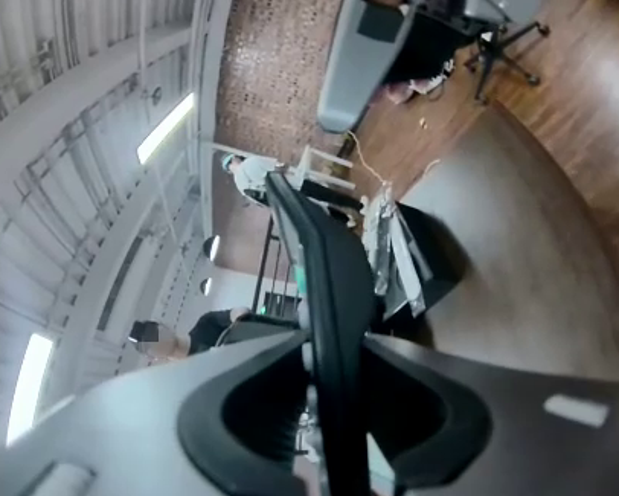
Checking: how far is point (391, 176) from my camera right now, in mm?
about 2149 mm
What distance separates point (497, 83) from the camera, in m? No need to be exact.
about 0.96 m
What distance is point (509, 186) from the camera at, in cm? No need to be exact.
about 33 cm
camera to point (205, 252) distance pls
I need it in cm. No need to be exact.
about 429 cm
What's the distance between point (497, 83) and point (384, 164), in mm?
about 1404 mm
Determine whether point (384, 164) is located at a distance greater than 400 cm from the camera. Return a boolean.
false
